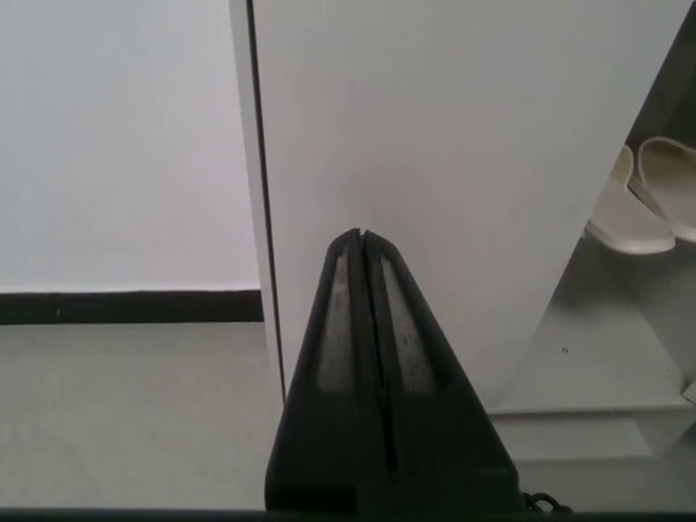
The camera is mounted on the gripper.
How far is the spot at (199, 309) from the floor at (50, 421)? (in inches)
Approximately 9.9 in.
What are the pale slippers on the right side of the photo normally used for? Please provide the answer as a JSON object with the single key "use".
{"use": "wearing on the feet"}
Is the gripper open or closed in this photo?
The gripper is closed.
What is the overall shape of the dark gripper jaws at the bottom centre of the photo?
The jaws together form a tapered, roughly triangular shape that narrows towards the top.
